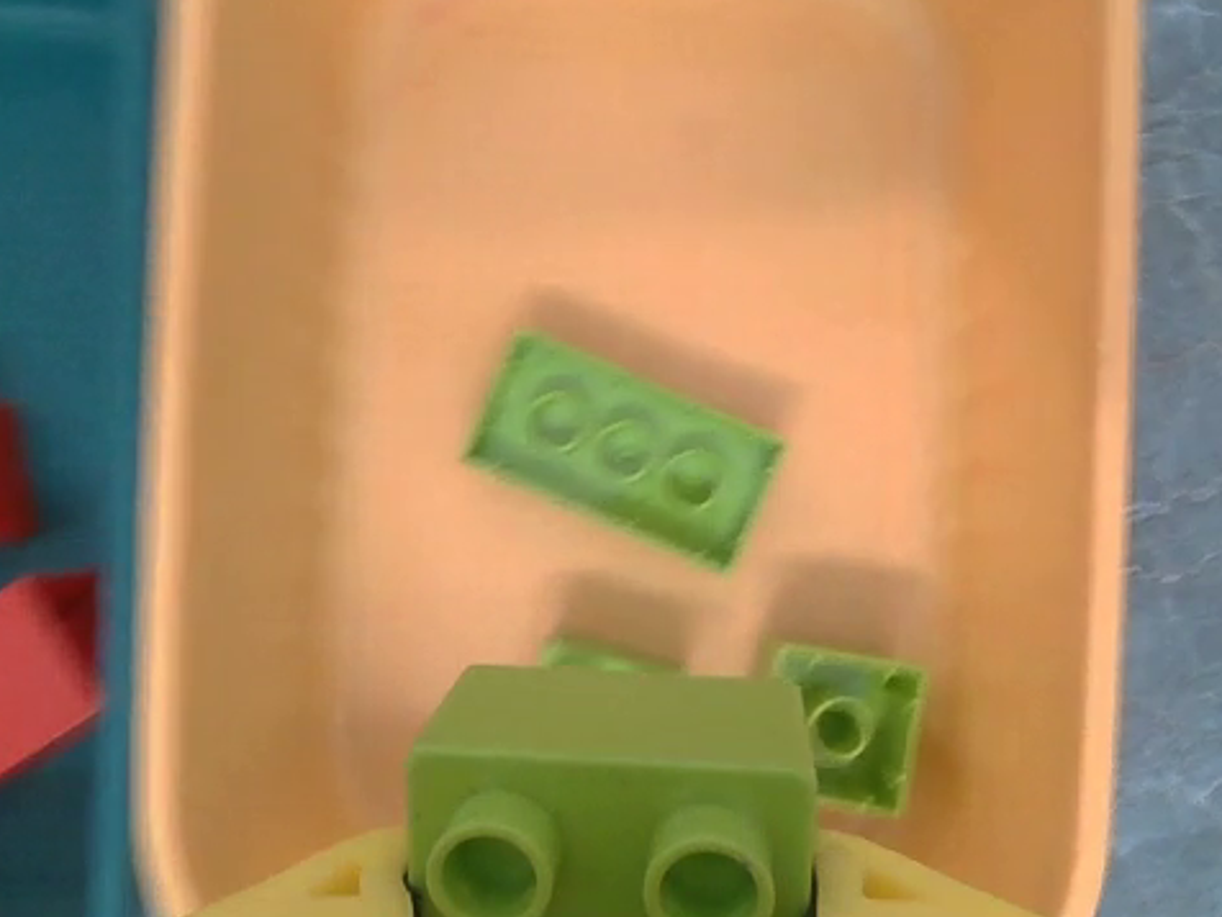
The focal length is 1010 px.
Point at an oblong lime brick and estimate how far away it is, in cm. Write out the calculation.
Location: (625, 448)
Opposite edges: (492, 392), (759, 505)
Apparent span = √((759 − 492)² + (505 − 392)²) = 290 px
Physical span ≈ 6.3 cm
Distance from the camera = focal length × physical span ÷ apparent span = 1010 × 6.3 ÷ 290 = 21.9 cm
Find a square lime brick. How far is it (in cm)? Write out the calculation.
Location: (607, 908)
Opposite edges: (411, 893), (811, 908)
Apparent span = √((811 − 411)² + (908 − 893)²) = 400 px
Physical span ≈ 3.1 cm
Distance from the camera = focal length × physical span ÷ apparent span = 1010 × 3.1 ÷ 400 = 7.8 cm
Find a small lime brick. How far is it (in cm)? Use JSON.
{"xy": [845, 728], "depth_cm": 21.0}
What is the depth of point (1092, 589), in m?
0.17
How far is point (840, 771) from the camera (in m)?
0.21
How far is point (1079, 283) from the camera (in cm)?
17.5
